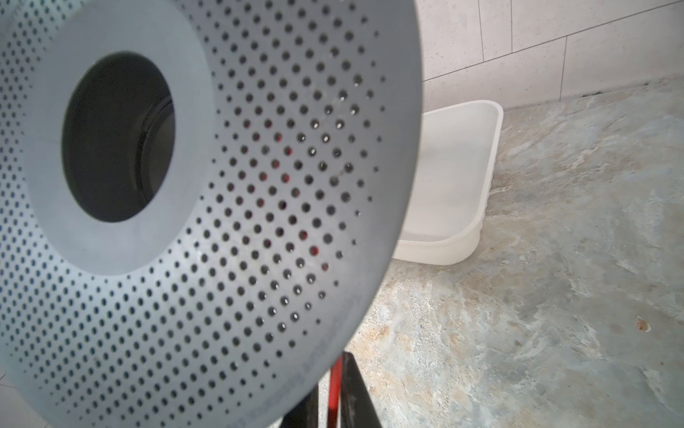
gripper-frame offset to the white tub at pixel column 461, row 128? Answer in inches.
right: 8.5 in / up: 2.0 in / forward: 13.7 in
